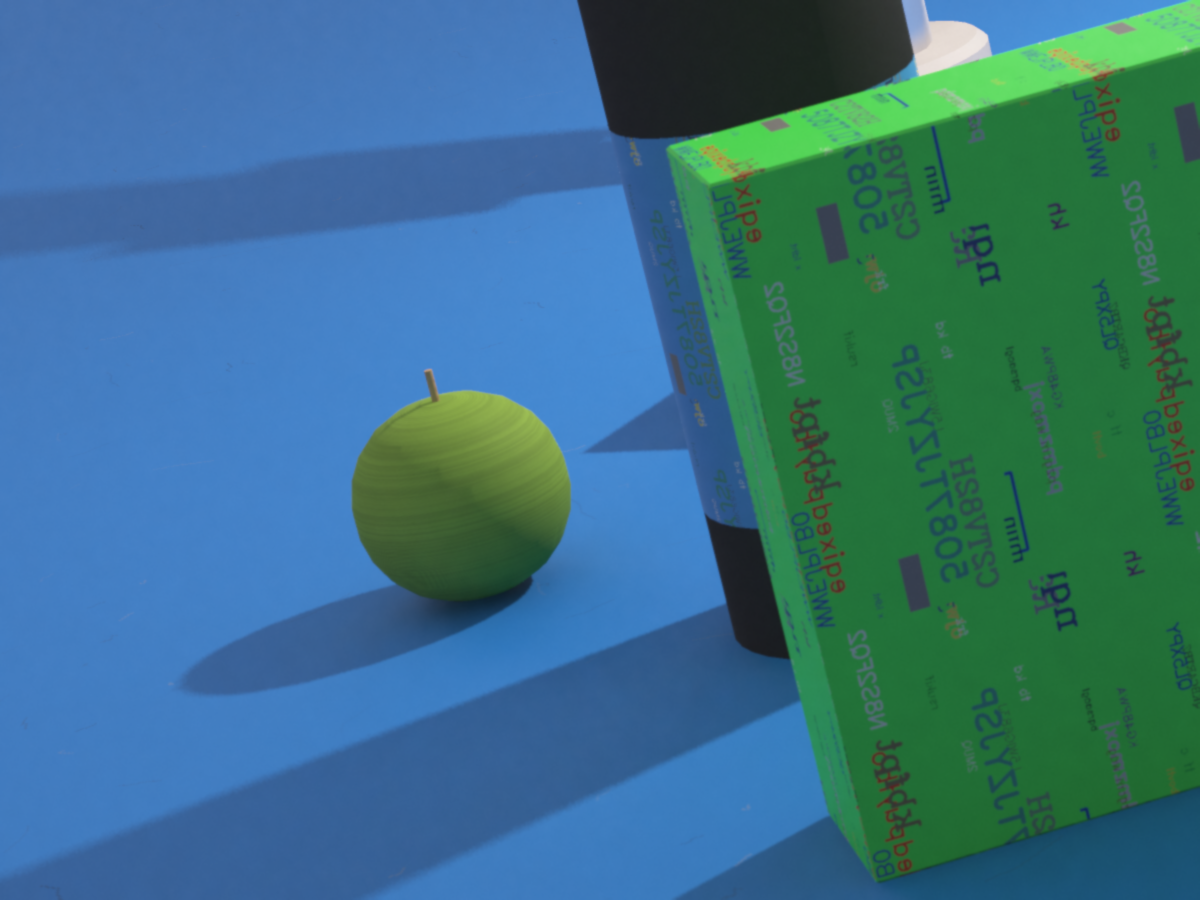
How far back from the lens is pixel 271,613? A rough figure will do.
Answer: 1.34 m
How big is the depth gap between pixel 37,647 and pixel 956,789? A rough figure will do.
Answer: 0.36 m
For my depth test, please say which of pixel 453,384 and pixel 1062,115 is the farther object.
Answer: pixel 453,384
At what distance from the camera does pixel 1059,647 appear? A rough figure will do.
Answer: 1.01 m
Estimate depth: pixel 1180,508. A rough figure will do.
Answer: 1.00 m
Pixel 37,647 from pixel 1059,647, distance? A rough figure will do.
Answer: 0.47 m
